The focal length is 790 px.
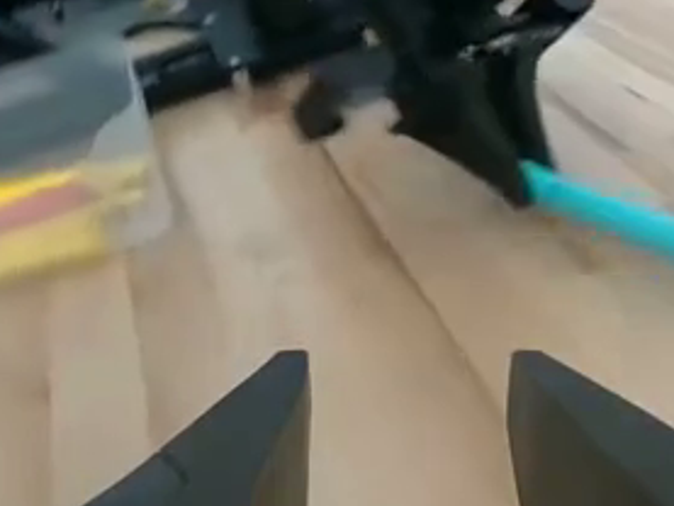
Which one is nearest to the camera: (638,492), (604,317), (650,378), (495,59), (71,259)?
(638,492)

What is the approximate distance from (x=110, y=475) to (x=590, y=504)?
287mm

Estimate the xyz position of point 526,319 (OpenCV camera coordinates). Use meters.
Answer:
(0.084, 0.030, 0.350)

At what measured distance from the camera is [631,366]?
1.037 feet

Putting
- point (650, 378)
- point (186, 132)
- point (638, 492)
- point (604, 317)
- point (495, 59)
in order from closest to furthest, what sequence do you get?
1. point (638, 492)
2. point (650, 378)
3. point (604, 317)
4. point (495, 59)
5. point (186, 132)

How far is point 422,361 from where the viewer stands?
34.4cm

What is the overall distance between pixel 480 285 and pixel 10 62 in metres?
0.397

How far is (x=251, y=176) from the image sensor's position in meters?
0.502

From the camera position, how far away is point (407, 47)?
38.2cm

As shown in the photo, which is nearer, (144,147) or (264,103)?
(144,147)

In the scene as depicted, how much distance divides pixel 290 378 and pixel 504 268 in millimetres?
300

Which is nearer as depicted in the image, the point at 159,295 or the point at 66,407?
the point at 66,407

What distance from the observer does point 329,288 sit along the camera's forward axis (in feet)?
1.304

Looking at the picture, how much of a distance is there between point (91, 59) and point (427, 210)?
0.261m

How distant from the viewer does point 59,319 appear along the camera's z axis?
1.397 ft

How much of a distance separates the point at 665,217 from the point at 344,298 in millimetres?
153

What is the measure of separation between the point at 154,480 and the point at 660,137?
1.405ft

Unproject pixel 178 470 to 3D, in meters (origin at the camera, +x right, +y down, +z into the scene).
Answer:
(-0.014, 0.019, 0.069)

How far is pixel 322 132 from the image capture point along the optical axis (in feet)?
1.270

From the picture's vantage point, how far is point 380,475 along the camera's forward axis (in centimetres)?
30.1

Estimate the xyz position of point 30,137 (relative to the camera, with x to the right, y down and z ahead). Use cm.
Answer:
(-22.0, -8.3, 56.8)

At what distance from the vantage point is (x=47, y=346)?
409mm

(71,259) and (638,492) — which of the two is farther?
(71,259)
